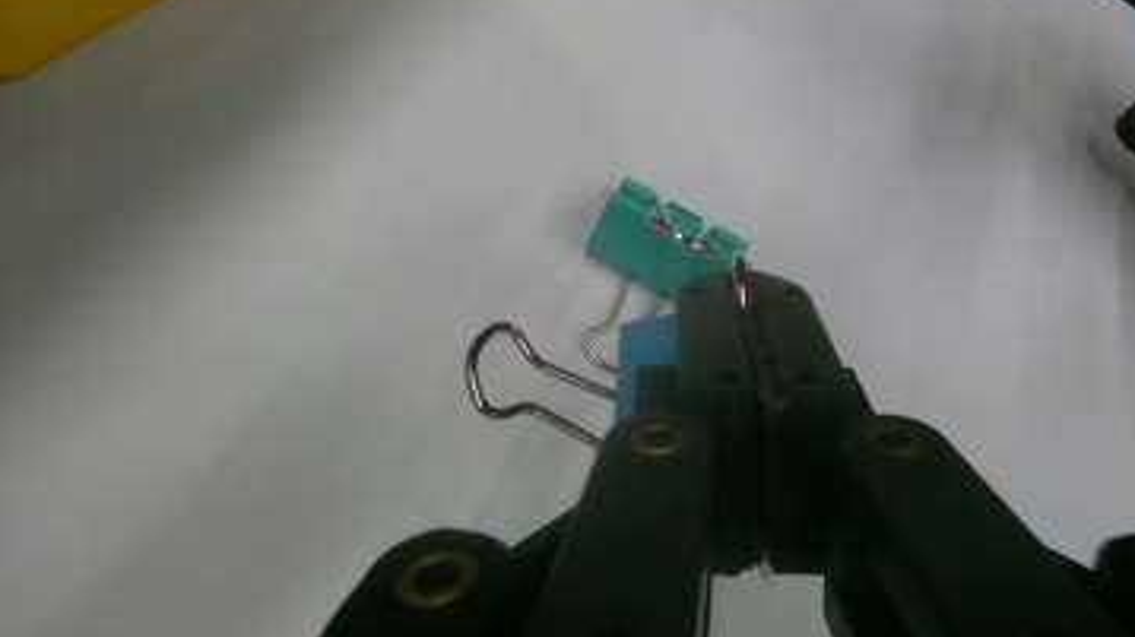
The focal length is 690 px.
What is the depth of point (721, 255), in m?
0.186
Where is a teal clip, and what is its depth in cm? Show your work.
Position in the image: (651, 242)
Edges: (646, 282), (685, 209)
Size in the image = √((685 − 646)² + (282 − 209)²) = 83 px
True size ≈ 2.4 cm
Depth = focal length × true size / size in the image = 690 × 2.4 / 83 = 20.0 cm
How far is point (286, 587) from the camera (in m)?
0.133
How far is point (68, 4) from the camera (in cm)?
15.9
